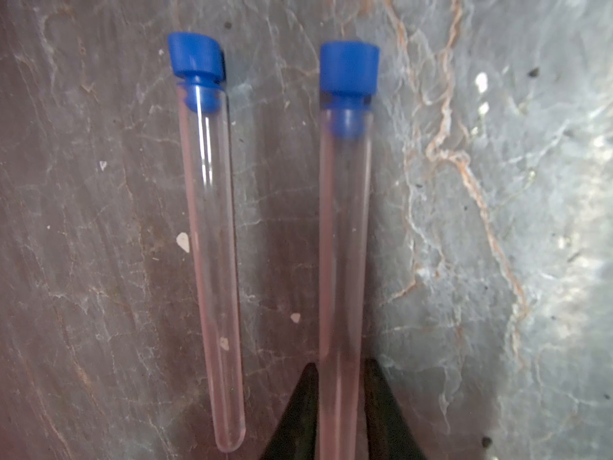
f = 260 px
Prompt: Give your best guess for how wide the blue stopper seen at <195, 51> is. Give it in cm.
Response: 1.6cm.

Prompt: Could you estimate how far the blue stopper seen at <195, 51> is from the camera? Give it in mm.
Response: 81mm.

